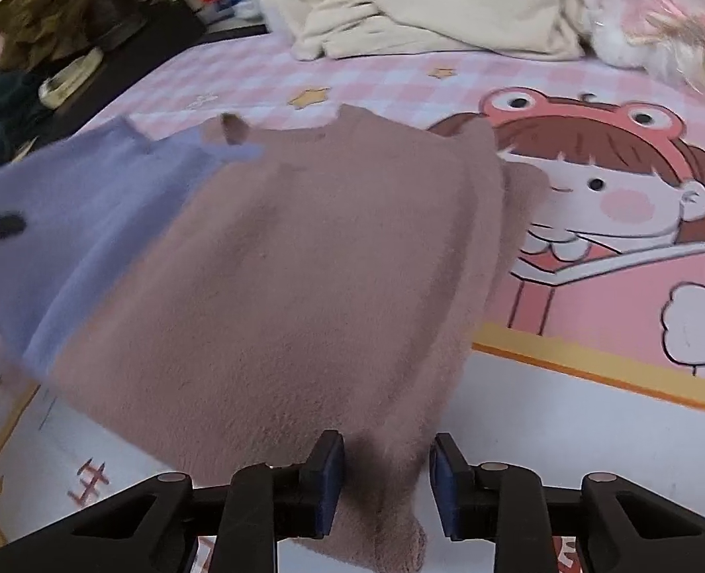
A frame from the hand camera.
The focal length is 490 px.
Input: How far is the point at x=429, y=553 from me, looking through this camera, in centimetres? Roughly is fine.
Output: 13
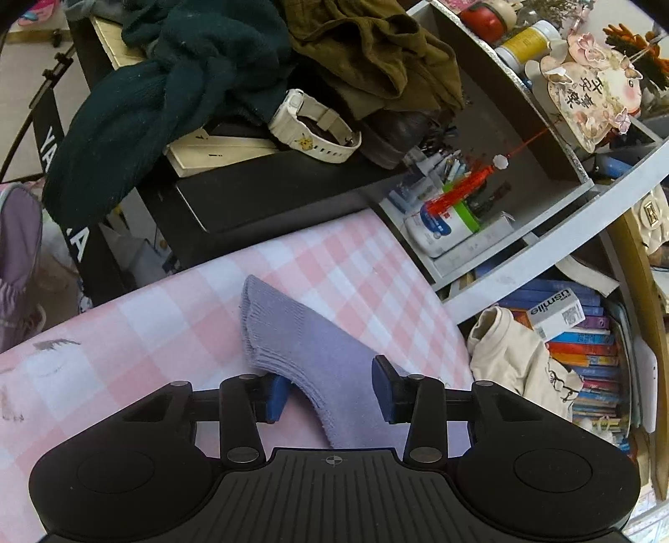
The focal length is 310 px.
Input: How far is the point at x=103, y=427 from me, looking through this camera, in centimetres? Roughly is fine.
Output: 6
